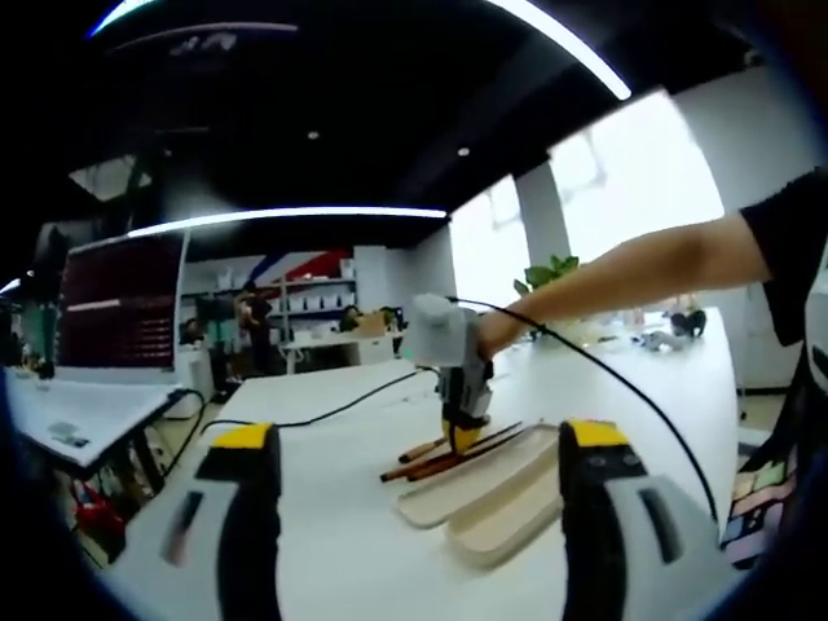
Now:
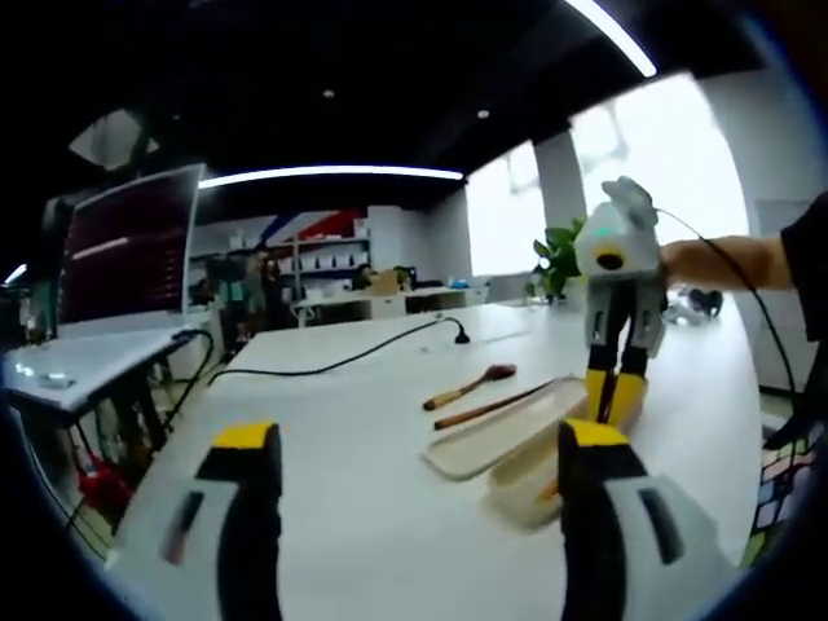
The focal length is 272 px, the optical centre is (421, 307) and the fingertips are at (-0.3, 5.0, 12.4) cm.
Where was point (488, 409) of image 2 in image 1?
[459, 461]
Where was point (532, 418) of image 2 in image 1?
[500, 468]
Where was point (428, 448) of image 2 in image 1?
[399, 499]
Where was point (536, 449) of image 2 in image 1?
[500, 496]
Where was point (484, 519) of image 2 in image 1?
[446, 564]
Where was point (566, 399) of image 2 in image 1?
[533, 447]
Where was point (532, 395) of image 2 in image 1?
[502, 445]
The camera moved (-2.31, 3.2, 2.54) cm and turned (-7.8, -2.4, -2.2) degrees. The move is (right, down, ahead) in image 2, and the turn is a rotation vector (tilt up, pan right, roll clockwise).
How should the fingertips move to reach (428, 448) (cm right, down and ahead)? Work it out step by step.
In image 1: (399, 499)
Lens distortion: too large to triangulate
Depth ≈ 21.9 cm
Right of the camera ≈ 0.6 cm
Down from the camera ≈ 12.6 cm
Offset = (right, down, depth) - fingertips = (0.6, 12.6, 21.9) - (-0.3, 5.0, 12.4) = (0.9, 7.6, 9.5) cm
Would the fingertips close on that exact spot? no
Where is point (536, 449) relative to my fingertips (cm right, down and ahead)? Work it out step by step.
In image 1: (500, 496)
Lens distortion: too large to triangulate
Depth ≈ 18.5 cm
Right of the camera ≈ 9.3 cm
Down from the camera ≈ 11.6 cm
Offset = (right, down, depth) - fingertips = (9.3, 11.6, 18.5) - (-0.3, 5.0, 12.4) = (9.6, 6.6, 6.1) cm
Would the fingertips close on that exact spot? no
